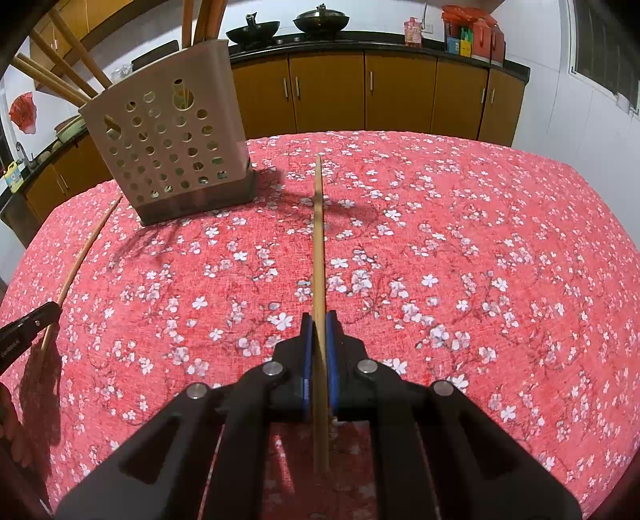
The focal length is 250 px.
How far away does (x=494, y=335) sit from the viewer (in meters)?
0.12

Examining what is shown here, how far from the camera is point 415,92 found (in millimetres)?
1050

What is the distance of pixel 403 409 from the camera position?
0.182ft

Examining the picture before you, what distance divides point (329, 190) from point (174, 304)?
0.16 m

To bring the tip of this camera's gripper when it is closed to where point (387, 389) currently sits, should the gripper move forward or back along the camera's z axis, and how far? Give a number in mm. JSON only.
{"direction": "back", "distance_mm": 65}

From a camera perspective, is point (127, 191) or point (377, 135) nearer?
point (127, 191)

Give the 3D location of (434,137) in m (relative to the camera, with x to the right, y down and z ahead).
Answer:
(0.167, -0.179, 0.297)

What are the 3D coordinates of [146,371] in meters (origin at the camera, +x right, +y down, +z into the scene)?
(-0.107, 0.068, 0.113)

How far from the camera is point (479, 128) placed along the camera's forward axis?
1.19 metres

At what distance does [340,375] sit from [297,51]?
131.9 cm

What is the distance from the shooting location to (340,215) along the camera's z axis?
0.19 meters

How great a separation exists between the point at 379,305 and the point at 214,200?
0.543 feet

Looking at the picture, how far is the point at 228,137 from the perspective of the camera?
163 mm

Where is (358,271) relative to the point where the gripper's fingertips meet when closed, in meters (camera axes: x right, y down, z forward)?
(0.024, -0.030, 0.024)

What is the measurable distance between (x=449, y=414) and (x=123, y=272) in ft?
0.79

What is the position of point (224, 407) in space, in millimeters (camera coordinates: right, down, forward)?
(-29, 44, 61)

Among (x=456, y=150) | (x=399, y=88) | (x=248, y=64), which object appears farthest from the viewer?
(x=399, y=88)

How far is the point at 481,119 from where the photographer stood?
3.724ft

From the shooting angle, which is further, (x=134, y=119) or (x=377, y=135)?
(x=377, y=135)

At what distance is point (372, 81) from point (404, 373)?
53.51 inches

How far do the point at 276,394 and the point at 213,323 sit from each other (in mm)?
85

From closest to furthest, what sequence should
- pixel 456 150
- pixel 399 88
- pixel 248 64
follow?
pixel 456 150
pixel 248 64
pixel 399 88

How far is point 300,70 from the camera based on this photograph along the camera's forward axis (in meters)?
0.94

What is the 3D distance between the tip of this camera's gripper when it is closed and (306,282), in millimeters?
33

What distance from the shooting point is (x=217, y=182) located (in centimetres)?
19.0

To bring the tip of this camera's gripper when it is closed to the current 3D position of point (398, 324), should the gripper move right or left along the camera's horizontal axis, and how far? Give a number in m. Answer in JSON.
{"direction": "right", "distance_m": 0.043}

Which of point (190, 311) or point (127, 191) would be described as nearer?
point (190, 311)
